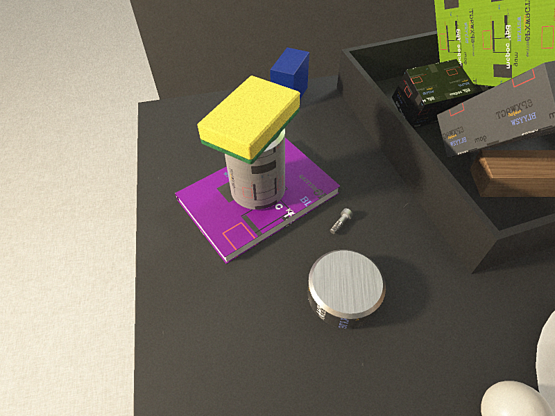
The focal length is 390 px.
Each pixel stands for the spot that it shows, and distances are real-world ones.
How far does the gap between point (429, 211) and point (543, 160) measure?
17.0cm

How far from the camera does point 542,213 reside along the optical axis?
0.523m

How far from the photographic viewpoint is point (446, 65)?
1.981ft

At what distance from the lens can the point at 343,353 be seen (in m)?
0.416

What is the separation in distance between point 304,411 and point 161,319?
0.603ft

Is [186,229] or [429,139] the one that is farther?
[429,139]

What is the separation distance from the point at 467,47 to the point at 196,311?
1.749 feet

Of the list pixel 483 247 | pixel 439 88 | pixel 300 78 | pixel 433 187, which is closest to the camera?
pixel 483 247

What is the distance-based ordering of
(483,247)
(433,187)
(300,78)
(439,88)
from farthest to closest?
(300,78) → (439,88) → (433,187) → (483,247)

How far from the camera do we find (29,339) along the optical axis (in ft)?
3.825

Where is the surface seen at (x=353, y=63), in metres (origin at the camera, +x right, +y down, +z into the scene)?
(0.121, -0.230, 0.623)

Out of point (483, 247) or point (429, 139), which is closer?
point (483, 247)

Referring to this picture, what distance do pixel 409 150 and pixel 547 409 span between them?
322 millimetres

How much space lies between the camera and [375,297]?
41.8 centimetres

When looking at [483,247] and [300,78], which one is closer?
[483,247]

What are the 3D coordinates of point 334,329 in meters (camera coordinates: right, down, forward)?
(0.062, 0.134, 0.432)

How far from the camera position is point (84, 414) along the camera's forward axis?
1.038 meters

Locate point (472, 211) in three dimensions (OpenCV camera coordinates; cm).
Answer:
(21.9, 0.4, 43.8)

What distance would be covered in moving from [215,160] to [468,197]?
354 mm

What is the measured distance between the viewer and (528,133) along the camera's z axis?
41.2 cm

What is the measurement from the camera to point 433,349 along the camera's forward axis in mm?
417

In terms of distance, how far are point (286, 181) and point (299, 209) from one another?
0.052 m

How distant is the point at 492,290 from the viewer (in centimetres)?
45.8
